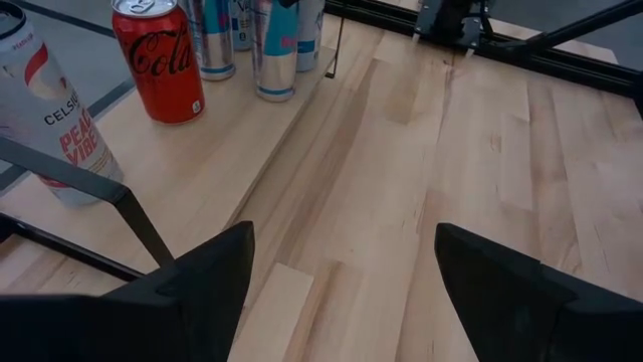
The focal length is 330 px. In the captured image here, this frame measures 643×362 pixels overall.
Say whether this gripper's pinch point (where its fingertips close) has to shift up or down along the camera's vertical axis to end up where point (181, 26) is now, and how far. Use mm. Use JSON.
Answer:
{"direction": "up", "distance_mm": 165}

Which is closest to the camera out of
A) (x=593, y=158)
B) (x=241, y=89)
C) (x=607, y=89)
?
(x=241, y=89)

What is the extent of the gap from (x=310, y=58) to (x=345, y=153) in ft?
0.455

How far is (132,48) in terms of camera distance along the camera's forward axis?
11.50 inches

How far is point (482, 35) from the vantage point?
0.632 metres

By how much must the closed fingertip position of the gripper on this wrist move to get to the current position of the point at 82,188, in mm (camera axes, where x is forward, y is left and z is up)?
(46, 126, 17)

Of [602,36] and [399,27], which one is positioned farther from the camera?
[602,36]

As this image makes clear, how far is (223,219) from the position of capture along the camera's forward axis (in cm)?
30.6

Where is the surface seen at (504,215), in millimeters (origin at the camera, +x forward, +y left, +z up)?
(401, -224, -39)

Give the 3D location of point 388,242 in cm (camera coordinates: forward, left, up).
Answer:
(36.1, -7.1, -6.5)

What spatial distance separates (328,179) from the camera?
40.6cm

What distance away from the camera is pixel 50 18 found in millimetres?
2085

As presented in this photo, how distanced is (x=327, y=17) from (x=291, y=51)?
0.350 metres

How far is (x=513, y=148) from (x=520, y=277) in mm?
481

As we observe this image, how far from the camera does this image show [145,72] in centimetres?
31.1

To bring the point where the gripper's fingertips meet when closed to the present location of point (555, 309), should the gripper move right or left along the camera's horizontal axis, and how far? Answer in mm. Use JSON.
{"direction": "right", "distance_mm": 34}

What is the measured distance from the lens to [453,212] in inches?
15.58

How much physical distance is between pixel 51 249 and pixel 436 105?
0.528 m

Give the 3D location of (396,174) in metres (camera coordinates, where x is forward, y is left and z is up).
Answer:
(0.423, -0.094, 0.013)

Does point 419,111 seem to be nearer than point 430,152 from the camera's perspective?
No

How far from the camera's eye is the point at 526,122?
1.711ft

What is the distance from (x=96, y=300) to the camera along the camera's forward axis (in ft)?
0.131

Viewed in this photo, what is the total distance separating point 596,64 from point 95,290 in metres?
0.864

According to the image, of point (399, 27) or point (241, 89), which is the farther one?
point (399, 27)

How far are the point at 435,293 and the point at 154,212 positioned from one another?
0.942 feet

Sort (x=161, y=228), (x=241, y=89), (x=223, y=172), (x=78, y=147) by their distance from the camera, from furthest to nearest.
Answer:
1. (x=241, y=89)
2. (x=223, y=172)
3. (x=161, y=228)
4. (x=78, y=147)

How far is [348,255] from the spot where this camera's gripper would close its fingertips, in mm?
244
